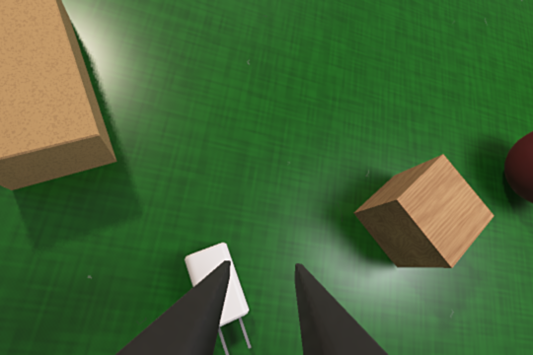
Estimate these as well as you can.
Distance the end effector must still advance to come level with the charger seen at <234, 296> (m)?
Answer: 0.030 m
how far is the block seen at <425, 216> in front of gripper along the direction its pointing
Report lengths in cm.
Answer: 4.5 cm
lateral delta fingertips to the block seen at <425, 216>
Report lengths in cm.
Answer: 9.6 cm to the right
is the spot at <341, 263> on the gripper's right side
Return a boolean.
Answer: true
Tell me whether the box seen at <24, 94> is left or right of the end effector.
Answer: left
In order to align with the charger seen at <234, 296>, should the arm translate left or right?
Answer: left
